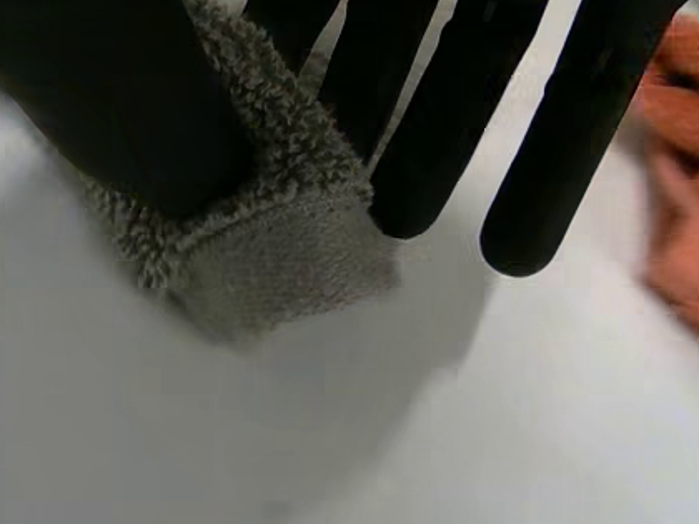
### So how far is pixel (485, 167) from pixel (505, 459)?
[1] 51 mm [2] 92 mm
[2] 92 mm

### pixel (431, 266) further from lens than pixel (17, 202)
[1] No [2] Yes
[2] Yes

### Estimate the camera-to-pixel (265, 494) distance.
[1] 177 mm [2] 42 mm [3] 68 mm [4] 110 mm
[4] 110 mm

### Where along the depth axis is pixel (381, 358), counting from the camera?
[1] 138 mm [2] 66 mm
[1] 138 mm

